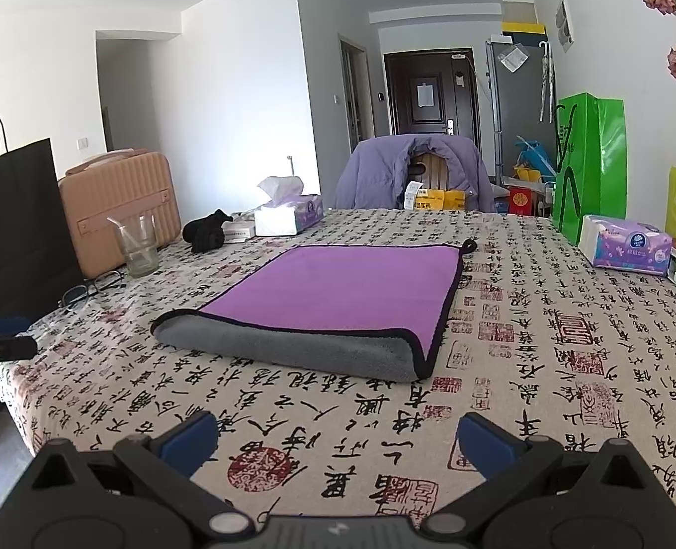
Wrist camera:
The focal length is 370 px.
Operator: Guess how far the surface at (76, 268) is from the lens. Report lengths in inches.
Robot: approx. 23.7 in
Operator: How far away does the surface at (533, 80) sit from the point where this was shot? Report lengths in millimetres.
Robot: approx. 2486 mm
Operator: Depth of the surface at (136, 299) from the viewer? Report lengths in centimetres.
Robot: approx. 51.2 cm
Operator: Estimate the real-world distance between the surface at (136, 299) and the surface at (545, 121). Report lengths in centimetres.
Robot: approx. 323.1 cm
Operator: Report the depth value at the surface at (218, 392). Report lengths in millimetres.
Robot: approx. 286 mm
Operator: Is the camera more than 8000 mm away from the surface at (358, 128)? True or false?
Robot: false
